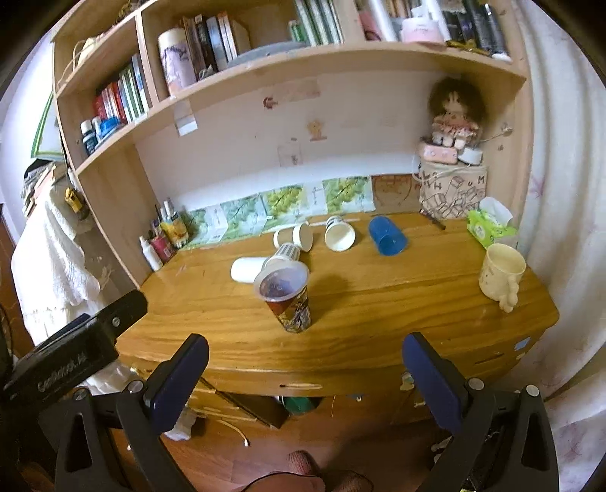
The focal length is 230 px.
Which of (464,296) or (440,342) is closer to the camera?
(440,342)

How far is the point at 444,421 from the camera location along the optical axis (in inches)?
2.51

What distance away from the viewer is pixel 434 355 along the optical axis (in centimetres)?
8.6

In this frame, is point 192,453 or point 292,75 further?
point 192,453

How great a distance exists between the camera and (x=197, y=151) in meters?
0.643

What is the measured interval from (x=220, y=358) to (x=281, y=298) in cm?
18.7

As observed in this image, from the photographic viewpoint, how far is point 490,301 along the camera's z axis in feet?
1.153

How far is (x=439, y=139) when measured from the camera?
0.501 m

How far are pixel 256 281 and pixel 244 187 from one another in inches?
18.46

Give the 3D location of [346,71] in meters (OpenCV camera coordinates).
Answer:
(0.109, -0.538, 0.468)

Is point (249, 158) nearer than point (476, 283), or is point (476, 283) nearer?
point (476, 283)

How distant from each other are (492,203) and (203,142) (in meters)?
0.849

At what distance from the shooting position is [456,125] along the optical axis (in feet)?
1.420

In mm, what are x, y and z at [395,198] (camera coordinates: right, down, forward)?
(290, -226, 706)

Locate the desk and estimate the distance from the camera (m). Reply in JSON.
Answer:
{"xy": [378, 302], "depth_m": 0.423}

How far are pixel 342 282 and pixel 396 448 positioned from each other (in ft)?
2.624

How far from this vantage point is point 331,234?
1.821 ft

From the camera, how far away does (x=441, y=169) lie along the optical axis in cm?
50.2
